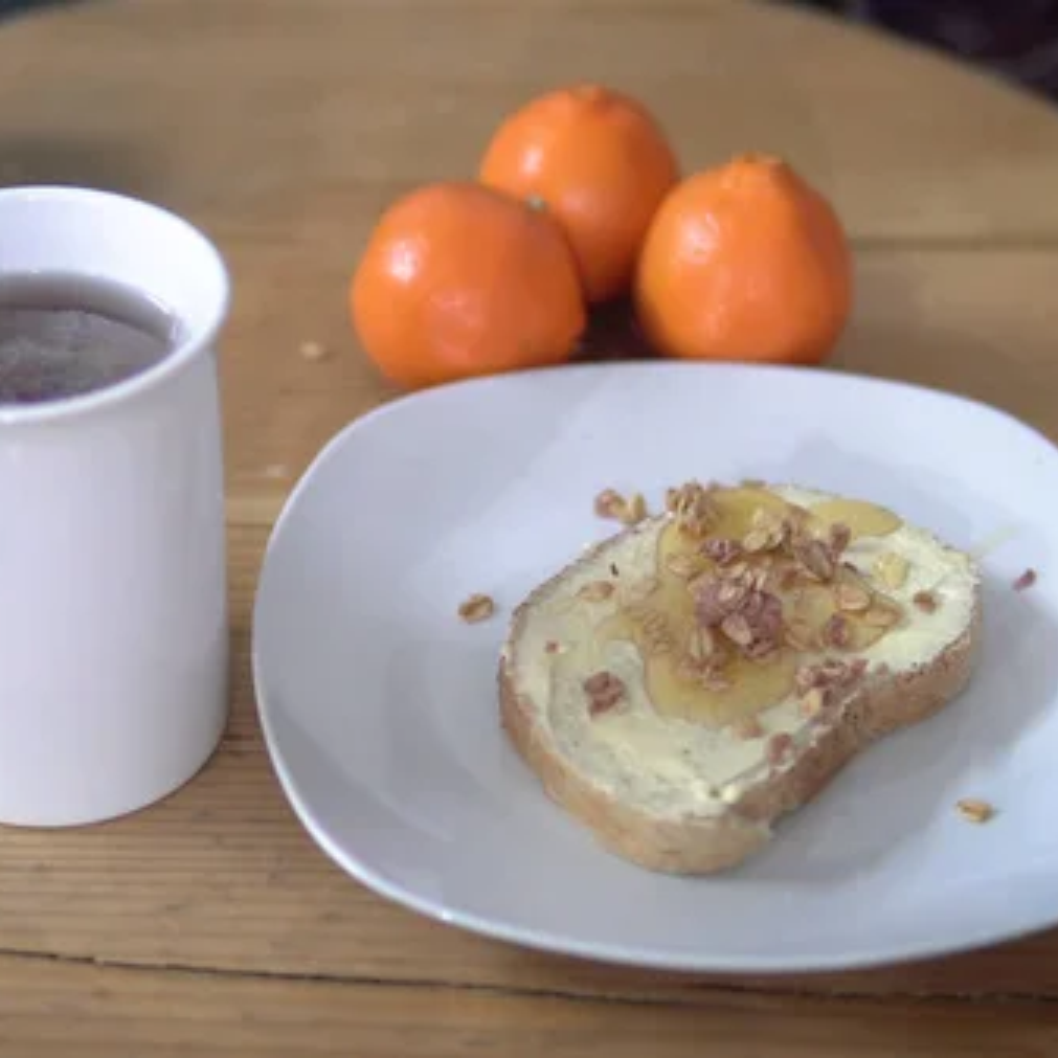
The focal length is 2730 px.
What's the grasp width for the orange at column 466, row 287?
Answer: Around 59 mm, I'd say.
The butter on toast at column 733, row 667, length end to end?
Answer: Looks like 111 mm.
Estimate the distance between the camera and the white ceramic mug at column 10, row 522.
Answer: That's 563 mm.
